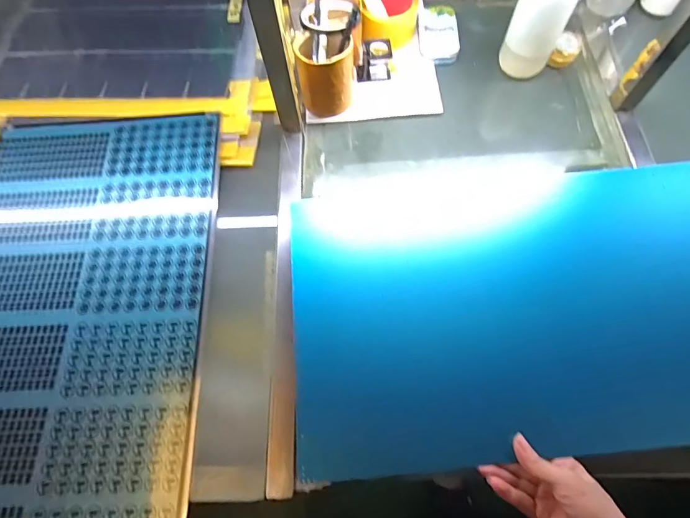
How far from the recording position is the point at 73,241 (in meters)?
0.545

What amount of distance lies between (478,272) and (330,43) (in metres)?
0.411

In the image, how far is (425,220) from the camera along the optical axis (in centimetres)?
60.8

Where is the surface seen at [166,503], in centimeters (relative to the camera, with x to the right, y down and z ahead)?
(-19.1, 26.1, 41.7)

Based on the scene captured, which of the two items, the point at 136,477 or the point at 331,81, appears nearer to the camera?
the point at 136,477

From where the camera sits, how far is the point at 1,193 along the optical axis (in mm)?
578

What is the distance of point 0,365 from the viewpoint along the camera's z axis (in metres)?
0.485

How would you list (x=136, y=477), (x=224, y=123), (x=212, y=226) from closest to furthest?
(x=136, y=477)
(x=212, y=226)
(x=224, y=123)

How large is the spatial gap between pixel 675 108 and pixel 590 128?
320 millimetres

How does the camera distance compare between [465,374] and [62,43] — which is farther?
[62,43]

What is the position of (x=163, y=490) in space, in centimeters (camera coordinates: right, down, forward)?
(-19.6, 25.0, 42.1)

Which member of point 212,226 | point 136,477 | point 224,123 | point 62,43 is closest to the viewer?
point 136,477

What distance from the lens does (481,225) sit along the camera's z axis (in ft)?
2.015

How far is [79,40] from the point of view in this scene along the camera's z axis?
27.78 inches

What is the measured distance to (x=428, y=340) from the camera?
2.011ft

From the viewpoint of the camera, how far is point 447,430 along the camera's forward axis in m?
0.575

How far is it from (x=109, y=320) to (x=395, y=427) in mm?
415

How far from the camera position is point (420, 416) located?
579 millimetres

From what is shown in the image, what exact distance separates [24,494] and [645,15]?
3.846 ft

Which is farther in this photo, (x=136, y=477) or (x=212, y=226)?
(x=212, y=226)

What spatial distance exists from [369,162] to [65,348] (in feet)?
1.565

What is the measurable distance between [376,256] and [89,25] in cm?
68.6

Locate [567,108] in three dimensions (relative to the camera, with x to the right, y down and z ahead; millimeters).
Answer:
(355, -241, 623)
